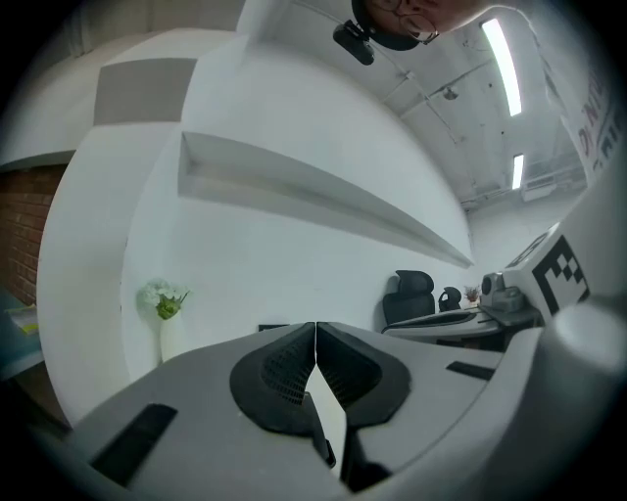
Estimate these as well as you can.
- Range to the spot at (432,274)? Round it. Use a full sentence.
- From where the picture was taken, the spot at (432,274) is about 47 in away.
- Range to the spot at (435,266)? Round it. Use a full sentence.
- From where the picture was taken, the spot at (435,266) is about 50 in away.
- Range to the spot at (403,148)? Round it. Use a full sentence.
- From where the picture was taken, the spot at (403,148) is about 39 in away.
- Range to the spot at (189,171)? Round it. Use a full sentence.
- From where the picture was taken, the spot at (189,171) is about 16 in away.
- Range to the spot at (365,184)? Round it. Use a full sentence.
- From where the picture was taken, the spot at (365,184) is about 24 in away.
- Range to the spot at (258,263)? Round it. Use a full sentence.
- From where the picture was taken, the spot at (258,263) is about 20 in away.
